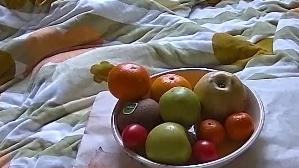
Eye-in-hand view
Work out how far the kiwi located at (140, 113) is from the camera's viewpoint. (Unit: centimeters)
42.3cm.
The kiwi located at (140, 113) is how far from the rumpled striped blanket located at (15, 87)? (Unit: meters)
0.659m.
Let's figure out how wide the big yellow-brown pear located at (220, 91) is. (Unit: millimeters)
60mm.
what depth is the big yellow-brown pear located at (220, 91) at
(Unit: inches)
16.9in.
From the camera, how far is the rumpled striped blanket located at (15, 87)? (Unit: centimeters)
90.2cm.
